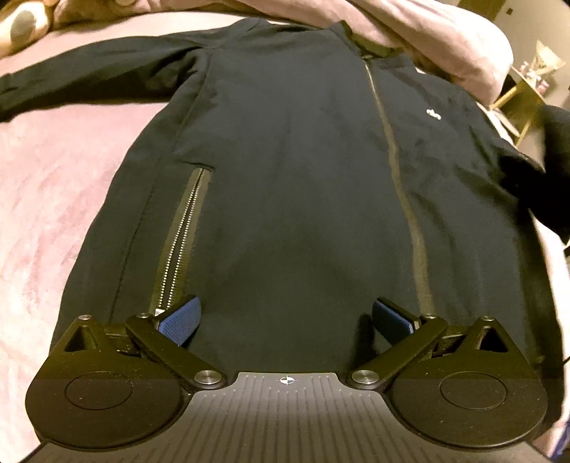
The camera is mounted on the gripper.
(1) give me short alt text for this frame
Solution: Dark jacket laid flat before a gripper
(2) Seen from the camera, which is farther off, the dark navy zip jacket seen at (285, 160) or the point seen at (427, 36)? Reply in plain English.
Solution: the point seen at (427, 36)
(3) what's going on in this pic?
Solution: A dark jacket with olive-toned zips is spread out on a pale pink surface, with a black two-fingered gripper in front of it.
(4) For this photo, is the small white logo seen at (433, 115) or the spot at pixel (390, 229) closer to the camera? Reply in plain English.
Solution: The spot at pixel (390, 229) sits closer.
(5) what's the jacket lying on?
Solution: A pale pink fabric surface
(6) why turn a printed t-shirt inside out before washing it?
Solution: It protects the print from rubbing and fading in the wash.
